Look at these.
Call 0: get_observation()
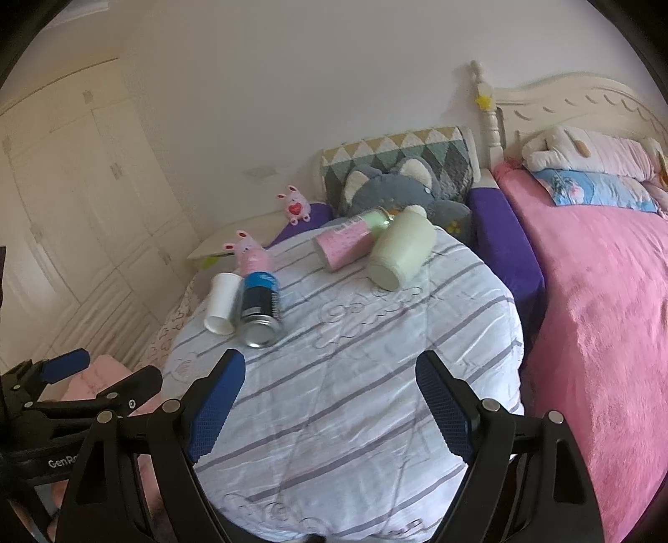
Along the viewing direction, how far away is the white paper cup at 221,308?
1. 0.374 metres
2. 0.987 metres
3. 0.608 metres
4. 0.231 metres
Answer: 1. 0.374 metres
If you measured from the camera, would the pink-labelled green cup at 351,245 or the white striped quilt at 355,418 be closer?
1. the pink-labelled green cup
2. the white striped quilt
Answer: 2. the white striped quilt
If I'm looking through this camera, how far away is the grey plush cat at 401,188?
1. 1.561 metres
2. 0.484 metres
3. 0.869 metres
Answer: 3. 0.869 metres
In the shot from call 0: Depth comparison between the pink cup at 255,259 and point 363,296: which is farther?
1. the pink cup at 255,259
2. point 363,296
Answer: 1. the pink cup at 255,259
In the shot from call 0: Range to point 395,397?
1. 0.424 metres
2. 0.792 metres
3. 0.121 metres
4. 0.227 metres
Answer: 4. 0.227 metres
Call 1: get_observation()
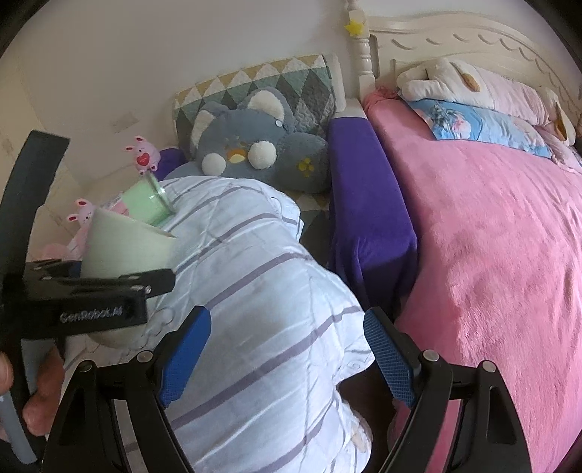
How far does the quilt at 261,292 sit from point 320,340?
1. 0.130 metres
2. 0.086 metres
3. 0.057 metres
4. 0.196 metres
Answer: 3. 0.057 metres
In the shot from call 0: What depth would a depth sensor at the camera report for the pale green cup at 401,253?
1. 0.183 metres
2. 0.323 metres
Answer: 2. 0.323 metres
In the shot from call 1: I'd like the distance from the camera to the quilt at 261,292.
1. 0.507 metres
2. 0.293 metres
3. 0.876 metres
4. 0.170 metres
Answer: 4. 0.170 metres
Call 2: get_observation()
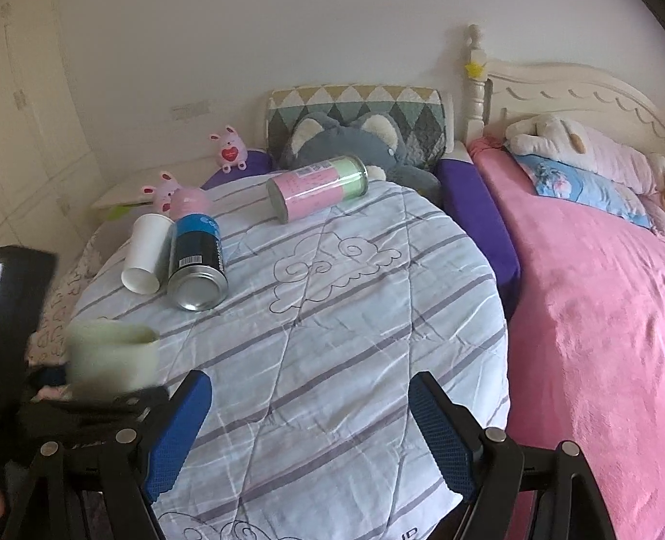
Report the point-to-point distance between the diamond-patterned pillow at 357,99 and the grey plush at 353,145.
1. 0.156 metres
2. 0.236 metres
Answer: 2. 0.236 metres
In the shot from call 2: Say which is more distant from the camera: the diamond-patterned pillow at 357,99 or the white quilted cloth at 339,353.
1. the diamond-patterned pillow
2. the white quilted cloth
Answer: 1. the diamond-patterned pillow
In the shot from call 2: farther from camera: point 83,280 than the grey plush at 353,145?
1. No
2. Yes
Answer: 2. Yes
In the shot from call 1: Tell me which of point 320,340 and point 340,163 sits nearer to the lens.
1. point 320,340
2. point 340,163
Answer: 1. point 320,340
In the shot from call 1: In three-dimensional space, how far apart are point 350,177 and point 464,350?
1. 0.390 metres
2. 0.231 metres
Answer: 1. 0.390 metres
